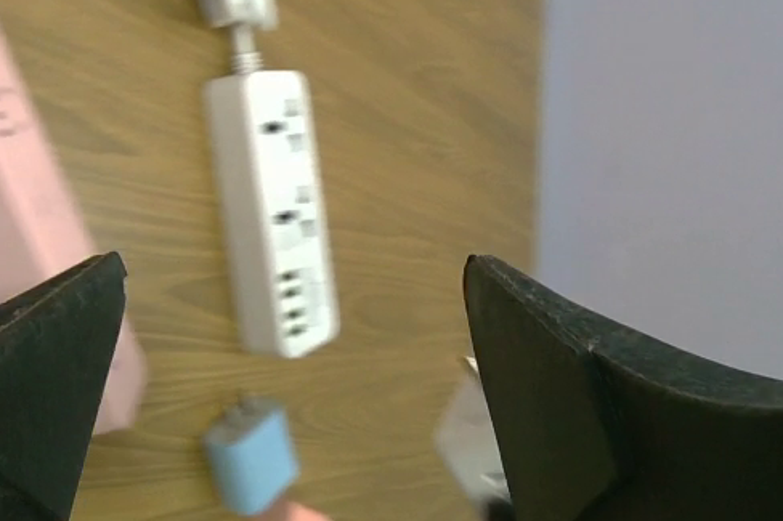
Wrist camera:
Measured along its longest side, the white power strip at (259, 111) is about 15.4 cm.
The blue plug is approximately 4.5 cm in width.
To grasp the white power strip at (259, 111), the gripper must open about 5.9 cm.
